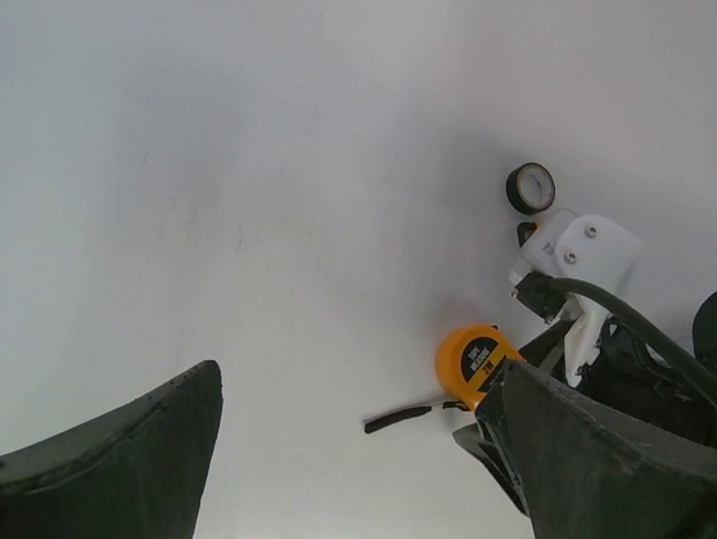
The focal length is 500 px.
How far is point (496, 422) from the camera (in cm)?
24.9
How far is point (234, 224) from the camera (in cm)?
33.0
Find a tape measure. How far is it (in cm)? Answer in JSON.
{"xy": [472, 354], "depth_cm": 36.3}
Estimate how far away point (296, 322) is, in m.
0.338
